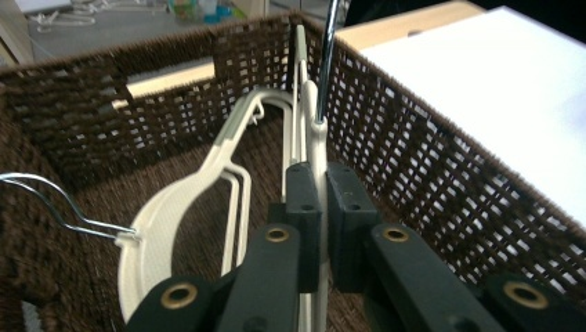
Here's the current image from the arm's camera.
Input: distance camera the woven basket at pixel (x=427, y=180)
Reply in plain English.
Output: The distance between the lens and the woven basket at pixel (x=427, y=180) is 23.6 cm.
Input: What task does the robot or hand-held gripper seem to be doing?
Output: Picking up a clothes hanger
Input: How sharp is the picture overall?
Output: Somewhat soft and grainy
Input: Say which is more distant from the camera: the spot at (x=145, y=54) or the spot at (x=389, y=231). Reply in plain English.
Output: Of the spot at (x=145, y=54) and the spot at (x=389, y=231), the one with the larger depth is the spot at (x=145, y=54).
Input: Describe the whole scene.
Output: A dark gripper reaches into a brown woven basket and closes around a pale plastic clothes hanger. Another similar hanger with a metal hook rests inside on the left. A white surface lies beyond the basket on the right, and more items are blurred in the background.
